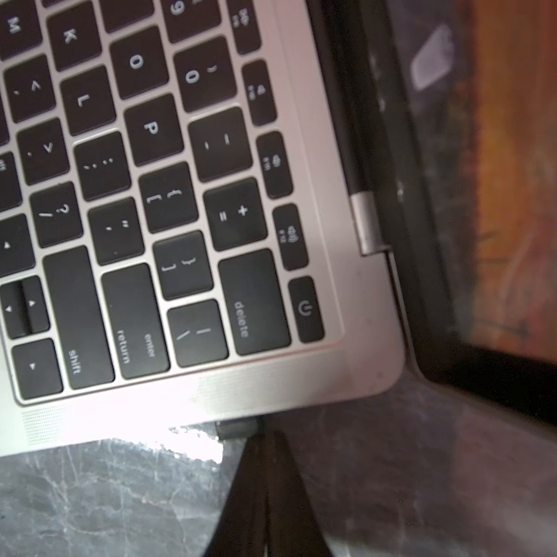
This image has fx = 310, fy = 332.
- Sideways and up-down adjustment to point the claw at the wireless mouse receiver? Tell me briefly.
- The offset is 0.009 metres left and 0.003 metres up.
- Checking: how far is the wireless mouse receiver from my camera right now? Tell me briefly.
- I'd estimate 0.097 metres.
